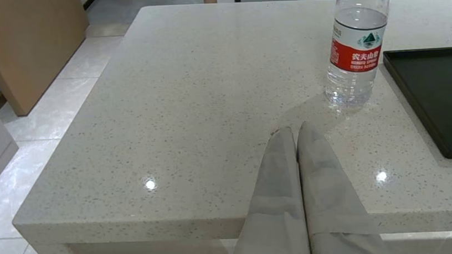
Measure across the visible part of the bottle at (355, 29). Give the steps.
Real span ≈ 5.9 cm
Opposite edges: (333, 27), (383, 33)
Apparent span = √((383 - 333)² + (33 - 27)²) = 50 px
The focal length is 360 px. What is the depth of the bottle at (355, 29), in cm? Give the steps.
Depth = focal length · real span / apparent span = 360 · 5.9 / 50 = 42.5 cm
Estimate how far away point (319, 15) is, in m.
0.730
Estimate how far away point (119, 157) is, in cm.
43.9
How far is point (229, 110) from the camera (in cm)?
50.1
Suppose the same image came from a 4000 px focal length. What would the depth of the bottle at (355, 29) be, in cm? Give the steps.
Depth = focal length · real span / apparent span = 4000 · 5.9 / 50 = 472.0 cm
